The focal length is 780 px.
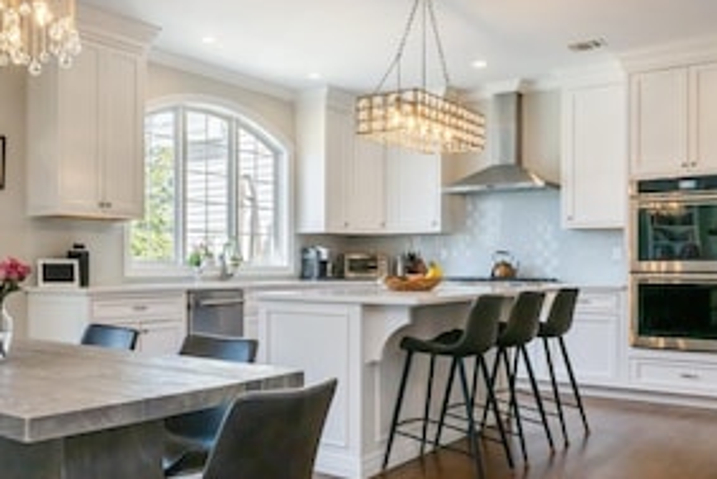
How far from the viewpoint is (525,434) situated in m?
5.03

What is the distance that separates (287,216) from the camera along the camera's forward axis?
7.24 m

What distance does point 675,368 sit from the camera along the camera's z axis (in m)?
6.28

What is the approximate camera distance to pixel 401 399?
4016mm

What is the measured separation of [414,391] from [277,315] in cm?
89

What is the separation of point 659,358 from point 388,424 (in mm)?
2951

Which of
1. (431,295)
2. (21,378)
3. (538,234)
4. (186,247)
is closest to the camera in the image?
(21,378)

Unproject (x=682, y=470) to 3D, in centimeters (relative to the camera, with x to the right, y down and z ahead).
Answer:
(159, 118, 441)

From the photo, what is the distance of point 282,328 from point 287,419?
97.9 inches

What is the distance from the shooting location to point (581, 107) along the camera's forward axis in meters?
6.95

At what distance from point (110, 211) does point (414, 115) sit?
2.07 meters

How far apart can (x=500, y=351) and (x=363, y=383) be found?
110cm

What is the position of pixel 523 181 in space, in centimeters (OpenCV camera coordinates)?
(130, -48, 696)

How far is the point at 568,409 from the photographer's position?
5927mm

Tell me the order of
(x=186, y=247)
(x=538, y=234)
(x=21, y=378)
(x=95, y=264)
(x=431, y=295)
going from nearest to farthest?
(x=21, y=378), (x=431, y=295), (x=95, y=264), (x=186, y=247), (x=538, y=234)

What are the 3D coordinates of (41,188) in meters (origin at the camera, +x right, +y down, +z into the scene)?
(-2.01, -0.33, 4.65)

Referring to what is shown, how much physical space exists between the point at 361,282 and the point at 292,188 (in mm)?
1067

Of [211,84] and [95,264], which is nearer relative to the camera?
[95,264]

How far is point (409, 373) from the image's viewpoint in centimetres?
429

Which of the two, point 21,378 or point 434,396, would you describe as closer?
point 21,378

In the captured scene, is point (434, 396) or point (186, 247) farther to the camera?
point (186, 247)

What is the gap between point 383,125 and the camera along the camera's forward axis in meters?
4.51

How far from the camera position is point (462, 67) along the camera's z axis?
22.2 ft
